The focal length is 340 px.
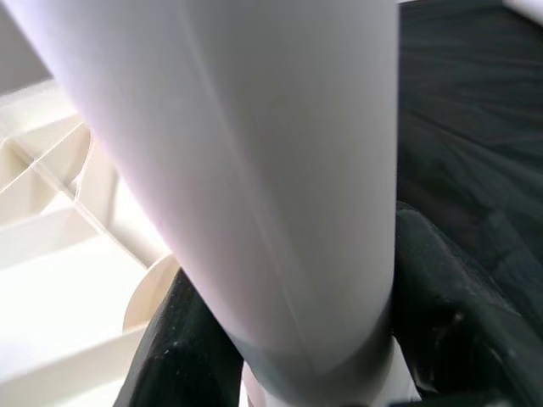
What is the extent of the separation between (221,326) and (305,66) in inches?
1.82

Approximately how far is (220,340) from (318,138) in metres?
0.040

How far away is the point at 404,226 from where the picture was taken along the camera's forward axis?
7.0 cm

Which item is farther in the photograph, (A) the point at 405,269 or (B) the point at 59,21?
(A) the point at 405,269

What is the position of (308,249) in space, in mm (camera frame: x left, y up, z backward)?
(-6, -9, -58)

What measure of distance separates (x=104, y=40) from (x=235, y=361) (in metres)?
0.058

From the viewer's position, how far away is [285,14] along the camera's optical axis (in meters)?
0.041

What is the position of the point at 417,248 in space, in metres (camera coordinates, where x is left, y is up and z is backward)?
(-0.027, -0.009, -0.064)

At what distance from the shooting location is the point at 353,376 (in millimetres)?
65

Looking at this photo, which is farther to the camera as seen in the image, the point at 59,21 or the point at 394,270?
the point at 394,270

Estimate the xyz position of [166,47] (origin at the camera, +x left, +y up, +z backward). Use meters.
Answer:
(0.013, 0.019, -0.042)

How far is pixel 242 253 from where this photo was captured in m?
0.059

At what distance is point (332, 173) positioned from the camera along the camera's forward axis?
0.054 meters

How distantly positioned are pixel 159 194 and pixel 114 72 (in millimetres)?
20

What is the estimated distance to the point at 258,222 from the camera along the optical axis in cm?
5.5

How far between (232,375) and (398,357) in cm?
3.5

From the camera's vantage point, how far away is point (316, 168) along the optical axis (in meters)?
0.053

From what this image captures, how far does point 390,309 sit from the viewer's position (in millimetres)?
64

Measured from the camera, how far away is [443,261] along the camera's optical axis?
6.1cm

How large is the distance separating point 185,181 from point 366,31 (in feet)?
0.110

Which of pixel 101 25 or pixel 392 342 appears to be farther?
pixel 392 342
